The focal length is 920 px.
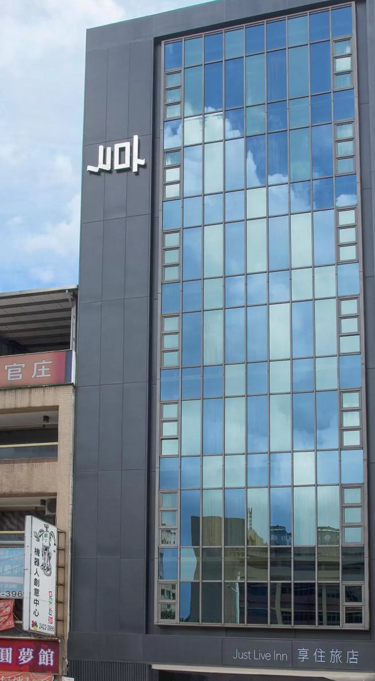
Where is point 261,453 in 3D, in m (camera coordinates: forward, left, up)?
(34.21, -2.77, -4.21)

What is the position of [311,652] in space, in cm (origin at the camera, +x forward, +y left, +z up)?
(3167, -431, -1085)

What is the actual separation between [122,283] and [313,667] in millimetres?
16690

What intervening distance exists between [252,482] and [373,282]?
8.71 meters

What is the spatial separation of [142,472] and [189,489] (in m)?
2.01

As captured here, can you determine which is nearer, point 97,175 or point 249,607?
point 249,607

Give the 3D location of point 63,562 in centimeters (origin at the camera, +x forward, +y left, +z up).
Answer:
(3591, 487, -868)

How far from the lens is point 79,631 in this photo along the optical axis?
3507 centimetres

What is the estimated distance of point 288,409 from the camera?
112ft

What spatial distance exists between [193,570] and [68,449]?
23.7 feet

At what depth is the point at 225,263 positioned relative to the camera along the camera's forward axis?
36.8 metres

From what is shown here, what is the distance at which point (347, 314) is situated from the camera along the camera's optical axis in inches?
1353

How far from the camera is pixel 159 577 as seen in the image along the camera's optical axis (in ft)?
113

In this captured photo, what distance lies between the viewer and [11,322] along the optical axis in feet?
145

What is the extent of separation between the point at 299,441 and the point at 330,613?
6.23 m

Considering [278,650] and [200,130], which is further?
[200,130]

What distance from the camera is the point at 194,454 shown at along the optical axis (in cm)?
3528

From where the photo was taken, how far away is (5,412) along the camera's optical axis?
39693 millimetres

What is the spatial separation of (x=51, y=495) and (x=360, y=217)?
54.4ft

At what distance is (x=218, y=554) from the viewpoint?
33.8m

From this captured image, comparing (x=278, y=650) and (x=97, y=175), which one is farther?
(x=97, y=175)
